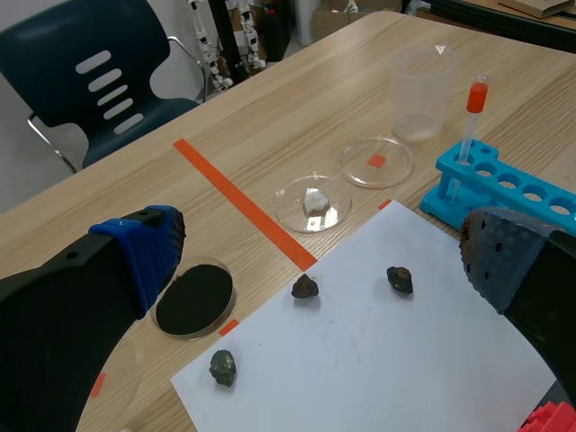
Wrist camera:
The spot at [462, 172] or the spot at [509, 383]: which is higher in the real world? spot at [462, 172]
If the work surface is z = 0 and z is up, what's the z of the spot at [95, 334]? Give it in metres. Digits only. 0.240
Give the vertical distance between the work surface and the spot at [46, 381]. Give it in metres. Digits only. 0.247
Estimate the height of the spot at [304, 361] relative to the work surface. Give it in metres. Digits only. 0.000
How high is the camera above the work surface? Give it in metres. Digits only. 0.308
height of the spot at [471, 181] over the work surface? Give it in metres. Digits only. 0.070
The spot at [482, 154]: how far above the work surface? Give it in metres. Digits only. 0.073
